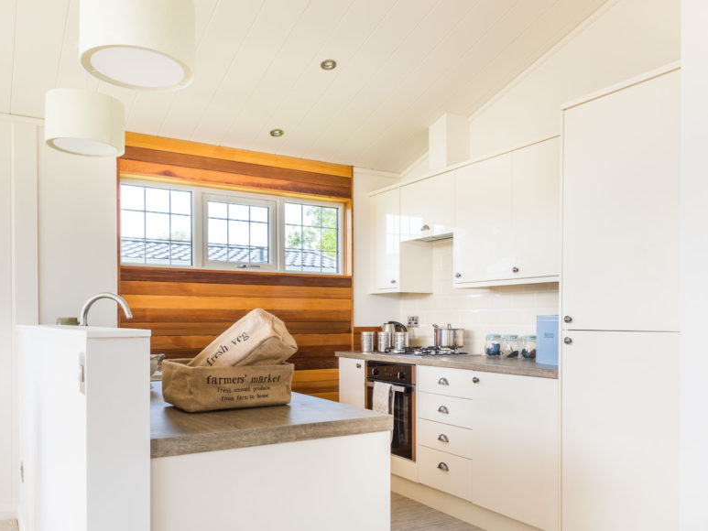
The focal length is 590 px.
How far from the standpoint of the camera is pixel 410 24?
10.7ft

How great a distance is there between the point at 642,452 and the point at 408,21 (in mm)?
2449

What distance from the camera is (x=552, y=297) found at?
357 cm

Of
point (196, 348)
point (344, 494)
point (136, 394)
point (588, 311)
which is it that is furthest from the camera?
point (196, 348)

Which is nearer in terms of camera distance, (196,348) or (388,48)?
(388,48)

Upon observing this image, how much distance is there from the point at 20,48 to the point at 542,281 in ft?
9.91

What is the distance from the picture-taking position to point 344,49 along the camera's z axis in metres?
3.41

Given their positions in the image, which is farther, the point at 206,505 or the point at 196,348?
the point at 196,348

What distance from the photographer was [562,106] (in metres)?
2.91

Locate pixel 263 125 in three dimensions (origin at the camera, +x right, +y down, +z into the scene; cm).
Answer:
(-62, -95, 408)

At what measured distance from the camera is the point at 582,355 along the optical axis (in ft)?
8.97

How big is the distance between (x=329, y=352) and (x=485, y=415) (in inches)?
66.1

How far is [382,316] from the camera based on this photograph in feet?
16.1

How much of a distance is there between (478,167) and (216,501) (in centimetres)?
288

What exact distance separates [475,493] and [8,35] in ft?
11.3

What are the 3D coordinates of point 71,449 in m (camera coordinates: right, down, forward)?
(-0.68, 0.44, 1.46)

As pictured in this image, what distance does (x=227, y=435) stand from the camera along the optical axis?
55.0 inches

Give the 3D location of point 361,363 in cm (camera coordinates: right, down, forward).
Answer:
(6, 71, 429)

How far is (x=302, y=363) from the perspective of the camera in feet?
14.9

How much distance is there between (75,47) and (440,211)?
2.39 meters

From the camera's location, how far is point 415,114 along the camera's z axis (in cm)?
417

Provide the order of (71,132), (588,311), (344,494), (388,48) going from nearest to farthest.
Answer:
(344,494) < (71,132) < (588,311) < (388,48)

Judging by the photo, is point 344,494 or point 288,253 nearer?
point 344,494
